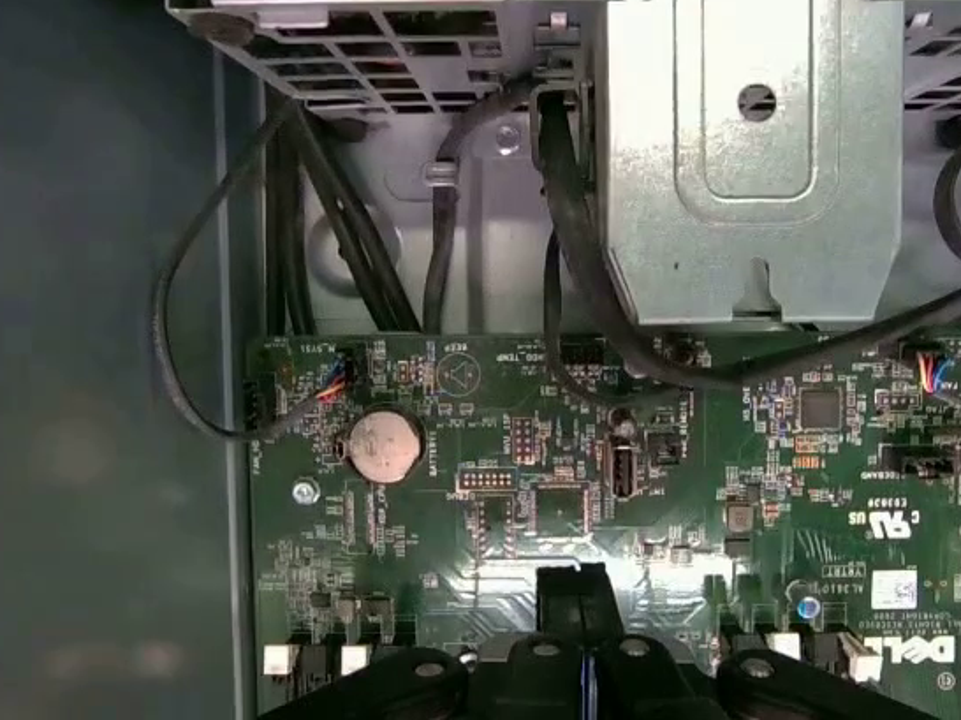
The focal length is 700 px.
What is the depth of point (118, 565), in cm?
14.1
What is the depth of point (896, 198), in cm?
11.2
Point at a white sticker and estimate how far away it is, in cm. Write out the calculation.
Pixel: (893, 587)
Edges: (872, 590), (916, 590)
Size in the image = 916 - 872 = 44 px
Real size ~ 1.3 cm
Depth = focal length * real size / size in the image = 700 * 1.3 / 44 = 20.7 cm
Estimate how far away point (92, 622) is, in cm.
13.3
